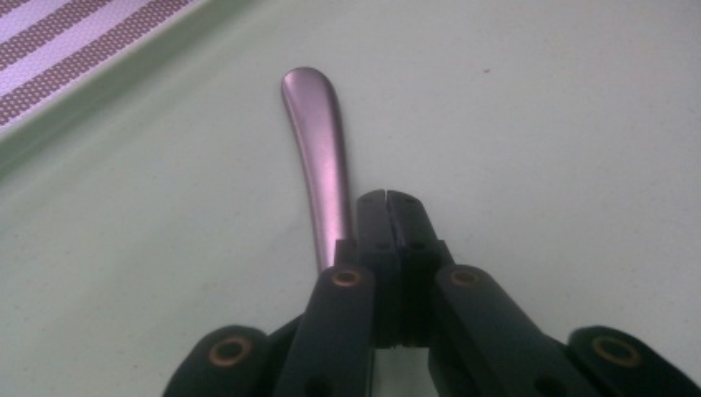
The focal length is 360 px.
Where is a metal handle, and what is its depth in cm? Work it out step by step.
Location: (319, 156)
Endpoints: (304, 170), (345, 161)
Apparent span = √((345 - 304)² + (170 - 161)²) = 42 px
Actual span ≈ 1.4 cm
Depth = focal length × actual span / apparent span = 360 × 1.4 / 42 = 12.0 cm
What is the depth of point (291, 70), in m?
0.133
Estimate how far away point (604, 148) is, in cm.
13.1
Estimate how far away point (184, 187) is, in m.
0.115
